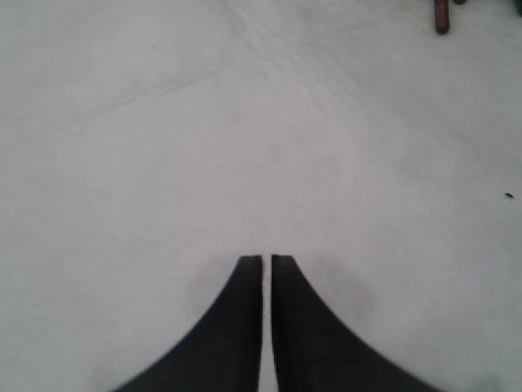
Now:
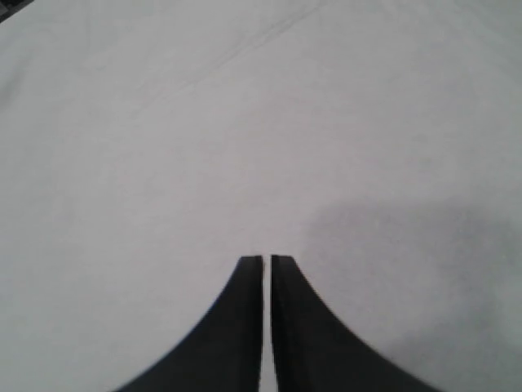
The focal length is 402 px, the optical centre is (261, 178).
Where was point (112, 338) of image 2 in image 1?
out of view
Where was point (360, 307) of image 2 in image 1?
hidden
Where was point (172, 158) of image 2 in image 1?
[42, 200]
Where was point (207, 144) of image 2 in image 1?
[85, 189]
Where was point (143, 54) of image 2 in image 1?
[23, 85]
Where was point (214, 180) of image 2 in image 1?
[87, 228]
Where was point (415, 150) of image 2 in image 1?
[287, 214]
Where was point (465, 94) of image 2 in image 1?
[330, 168]
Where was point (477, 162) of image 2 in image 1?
[336, 228]
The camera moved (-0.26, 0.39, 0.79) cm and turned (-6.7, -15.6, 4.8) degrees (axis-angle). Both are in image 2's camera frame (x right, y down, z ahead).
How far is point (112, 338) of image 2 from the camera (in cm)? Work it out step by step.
Match in image 1: out of view, so can't triangulate
Estimated depth ≈ 20.4 cm
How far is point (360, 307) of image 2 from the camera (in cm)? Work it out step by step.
Match in image 1: hidden, so can't triangulate
Estimated depth ≈ 16.5 cm
